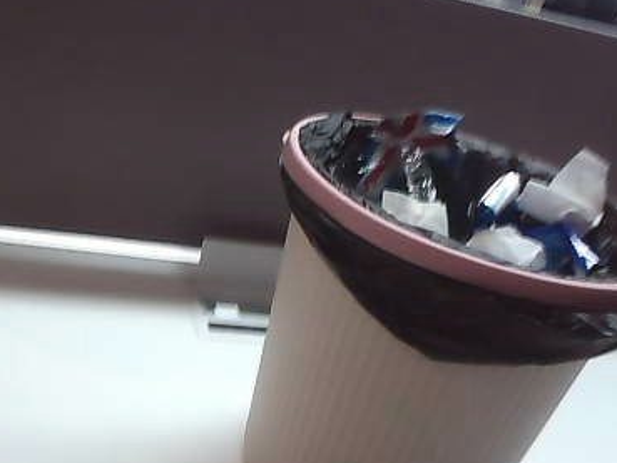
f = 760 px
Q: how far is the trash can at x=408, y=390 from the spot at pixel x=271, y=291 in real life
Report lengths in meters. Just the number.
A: 0.389
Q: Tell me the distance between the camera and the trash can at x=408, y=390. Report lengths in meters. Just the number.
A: 0.453
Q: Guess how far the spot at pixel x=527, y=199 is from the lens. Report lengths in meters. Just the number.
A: 0.535
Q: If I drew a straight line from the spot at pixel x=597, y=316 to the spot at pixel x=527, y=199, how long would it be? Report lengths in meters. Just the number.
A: 0.137
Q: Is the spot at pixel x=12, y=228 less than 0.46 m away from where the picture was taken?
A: Nope.
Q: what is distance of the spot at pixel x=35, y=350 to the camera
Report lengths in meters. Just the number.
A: 0.639
